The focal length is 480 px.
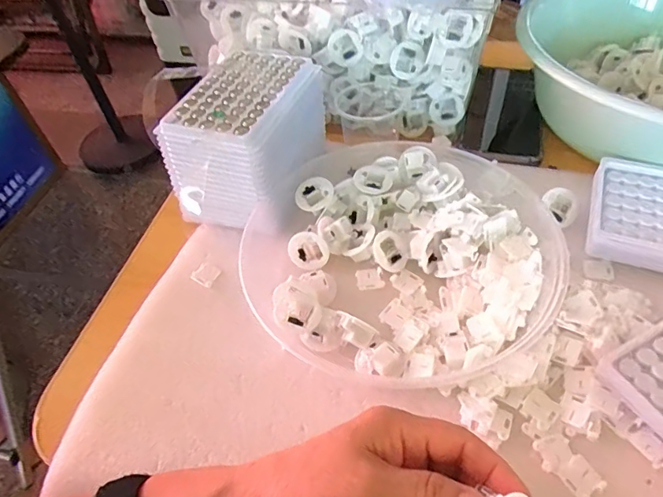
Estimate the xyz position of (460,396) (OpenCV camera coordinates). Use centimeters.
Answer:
(8.3, 9.5, 30.7)

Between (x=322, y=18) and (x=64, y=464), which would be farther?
(x=322, y=18)

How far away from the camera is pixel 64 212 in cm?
143.0

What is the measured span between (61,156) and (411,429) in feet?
4.857

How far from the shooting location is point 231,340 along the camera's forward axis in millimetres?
351

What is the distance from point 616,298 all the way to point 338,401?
0.690 feet

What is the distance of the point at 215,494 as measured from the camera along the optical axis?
0.782 feet

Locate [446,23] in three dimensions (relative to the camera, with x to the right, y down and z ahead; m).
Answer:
(0.099, -0.195, 0.412)

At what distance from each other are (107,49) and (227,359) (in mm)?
1983

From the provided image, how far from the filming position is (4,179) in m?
1.264

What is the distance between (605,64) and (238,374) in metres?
0.519

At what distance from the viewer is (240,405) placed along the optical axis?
0.316 meters

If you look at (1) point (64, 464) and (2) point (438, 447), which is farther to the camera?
(1) point (64, 464)

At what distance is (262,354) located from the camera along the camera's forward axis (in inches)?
13.55

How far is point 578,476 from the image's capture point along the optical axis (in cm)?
27.3

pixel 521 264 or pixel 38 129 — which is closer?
pixel 521 264

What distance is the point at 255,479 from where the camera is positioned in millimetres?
240

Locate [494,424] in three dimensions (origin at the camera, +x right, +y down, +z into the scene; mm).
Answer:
(99, 107, 291)

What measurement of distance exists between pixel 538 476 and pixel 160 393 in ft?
0.797

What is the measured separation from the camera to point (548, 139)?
469 millimetres

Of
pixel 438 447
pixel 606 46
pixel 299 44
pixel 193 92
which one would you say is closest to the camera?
pixel 438 447

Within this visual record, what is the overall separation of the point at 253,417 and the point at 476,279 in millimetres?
182

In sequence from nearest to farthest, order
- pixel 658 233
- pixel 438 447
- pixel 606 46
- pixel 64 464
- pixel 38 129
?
pixel 438 447 → pixel 64 464 → pixel 658 233 → pixel 606 46 → pixel 38 129
